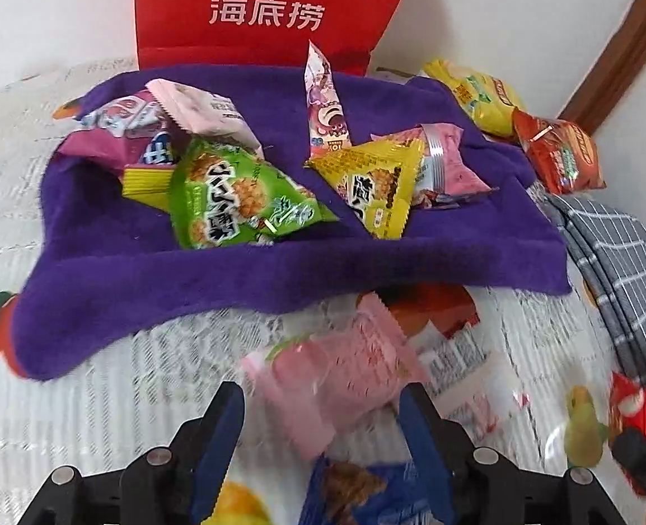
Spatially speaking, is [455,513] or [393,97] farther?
[393,97]

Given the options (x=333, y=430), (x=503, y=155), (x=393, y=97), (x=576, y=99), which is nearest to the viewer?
(x=333, y=430)

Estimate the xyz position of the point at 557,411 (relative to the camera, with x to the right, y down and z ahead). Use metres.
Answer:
(0.160, 0.096, 0.177)

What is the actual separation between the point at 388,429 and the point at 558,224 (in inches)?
11.25

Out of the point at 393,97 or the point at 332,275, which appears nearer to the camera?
the point at 332,275

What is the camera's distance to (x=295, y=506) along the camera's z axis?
0.393 feet

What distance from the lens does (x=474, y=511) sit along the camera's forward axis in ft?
0.178

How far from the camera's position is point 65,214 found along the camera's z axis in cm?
13.6

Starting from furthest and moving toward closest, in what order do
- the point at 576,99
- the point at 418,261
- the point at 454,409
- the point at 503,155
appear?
the point at 576,99
the point at 503,155
the point at 418,261
the point at 454,409

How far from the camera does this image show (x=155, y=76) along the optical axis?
0.762 feet

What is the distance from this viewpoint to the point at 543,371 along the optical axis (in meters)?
0.194

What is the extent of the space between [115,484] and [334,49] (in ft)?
1.121

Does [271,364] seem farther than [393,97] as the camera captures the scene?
No

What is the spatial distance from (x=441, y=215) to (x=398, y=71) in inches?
11.49

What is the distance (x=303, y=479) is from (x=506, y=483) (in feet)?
0.322

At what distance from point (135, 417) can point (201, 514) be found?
0.088 meters

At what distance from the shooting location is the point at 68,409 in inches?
4.59

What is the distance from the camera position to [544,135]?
1.101ft

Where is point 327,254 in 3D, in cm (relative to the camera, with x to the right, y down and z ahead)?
(0.2, -0.4, 16.0)

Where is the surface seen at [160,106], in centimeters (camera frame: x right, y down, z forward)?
(-8.2, -8.2, 14.9)

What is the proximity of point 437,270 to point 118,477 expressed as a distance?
18.3cm

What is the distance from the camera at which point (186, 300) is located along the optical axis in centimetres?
15.0

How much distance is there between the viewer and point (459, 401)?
157 mm
